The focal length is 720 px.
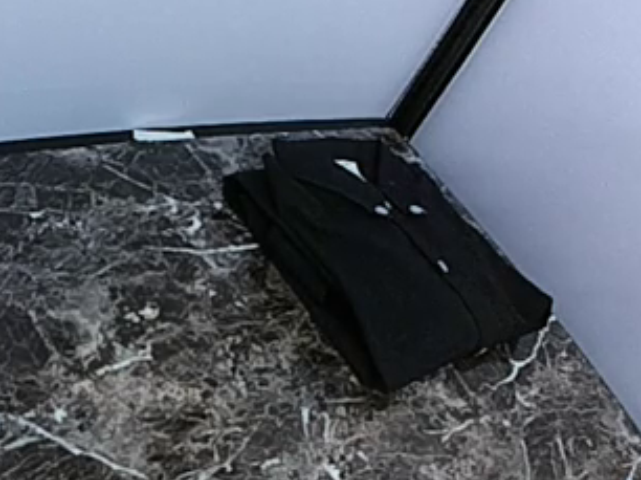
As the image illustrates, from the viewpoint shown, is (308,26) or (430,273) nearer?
(430,273)

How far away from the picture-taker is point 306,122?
804 mm

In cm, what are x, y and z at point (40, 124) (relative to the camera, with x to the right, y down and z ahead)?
(-22.9, -9.9, 56.2)

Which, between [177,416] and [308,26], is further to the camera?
[308,26]

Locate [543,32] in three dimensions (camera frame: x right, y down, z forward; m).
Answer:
(0.267, -0.240, 0.799)

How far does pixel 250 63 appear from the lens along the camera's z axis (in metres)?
0.678

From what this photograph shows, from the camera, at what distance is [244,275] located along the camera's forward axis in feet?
1.797

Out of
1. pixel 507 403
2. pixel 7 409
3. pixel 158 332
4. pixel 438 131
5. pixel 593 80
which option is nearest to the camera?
pixel 7 409

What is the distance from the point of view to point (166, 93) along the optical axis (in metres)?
0.633

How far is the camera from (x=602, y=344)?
791 mm

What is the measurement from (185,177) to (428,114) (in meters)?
0.428

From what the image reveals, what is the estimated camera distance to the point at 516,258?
2.823 ft

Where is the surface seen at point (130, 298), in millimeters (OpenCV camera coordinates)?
(-129, 40, 476)

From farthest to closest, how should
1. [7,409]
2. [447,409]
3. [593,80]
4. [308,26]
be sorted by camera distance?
[593,80], [308,26], [447,409], [7,409]

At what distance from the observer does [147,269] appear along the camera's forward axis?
502mm

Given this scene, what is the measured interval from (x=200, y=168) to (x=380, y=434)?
0.274m

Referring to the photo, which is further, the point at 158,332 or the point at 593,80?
the point at 593,80

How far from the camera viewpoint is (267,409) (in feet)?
1.535

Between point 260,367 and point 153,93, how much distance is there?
27.7 cm

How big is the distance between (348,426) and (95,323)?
0.190 metres

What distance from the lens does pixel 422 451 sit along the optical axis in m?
0.515

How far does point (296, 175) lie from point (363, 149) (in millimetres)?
126

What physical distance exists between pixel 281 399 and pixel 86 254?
169 millimetres
